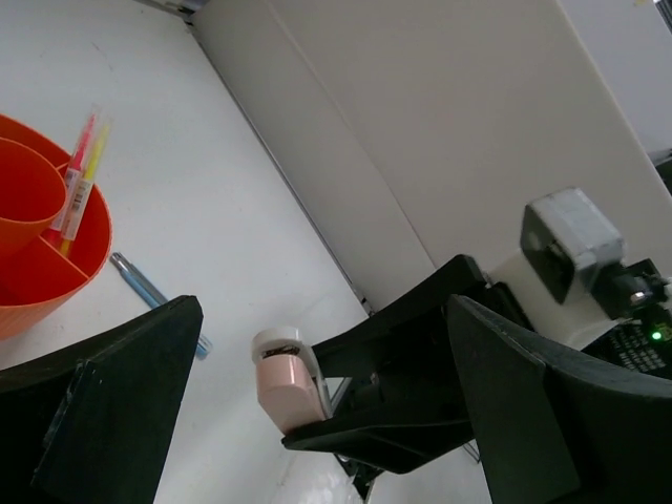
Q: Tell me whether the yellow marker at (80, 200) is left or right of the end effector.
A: Left
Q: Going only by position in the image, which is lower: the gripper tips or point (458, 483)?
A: Point (458, 483)
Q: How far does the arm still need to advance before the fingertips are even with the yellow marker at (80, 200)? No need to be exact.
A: 150mm
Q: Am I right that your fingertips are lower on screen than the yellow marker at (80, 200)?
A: Yes
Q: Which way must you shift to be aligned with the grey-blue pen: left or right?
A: Left
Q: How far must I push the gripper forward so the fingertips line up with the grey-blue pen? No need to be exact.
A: 164mm
